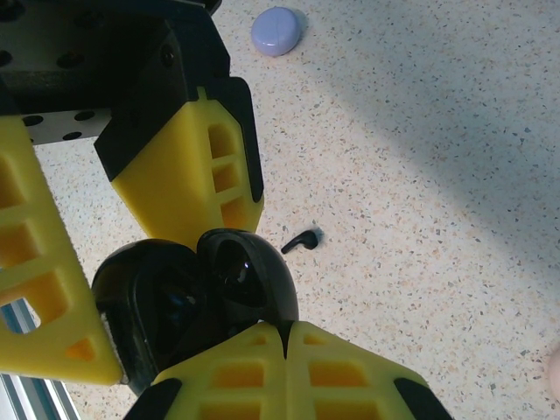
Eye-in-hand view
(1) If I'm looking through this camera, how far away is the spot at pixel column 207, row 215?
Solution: 3.9 inches
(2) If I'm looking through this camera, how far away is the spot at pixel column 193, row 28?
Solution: 3.8 inches
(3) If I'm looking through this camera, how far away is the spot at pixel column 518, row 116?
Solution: 10.6 inches
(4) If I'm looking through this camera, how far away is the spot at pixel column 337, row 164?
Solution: 11.8 inches
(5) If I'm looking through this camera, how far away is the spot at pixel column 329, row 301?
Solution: 10.8 inches
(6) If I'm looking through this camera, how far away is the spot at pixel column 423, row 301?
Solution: 10.1 inches
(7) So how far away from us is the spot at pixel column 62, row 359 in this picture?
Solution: 2.7 inches
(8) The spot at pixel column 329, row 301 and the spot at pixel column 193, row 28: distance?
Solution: 8.9 inches
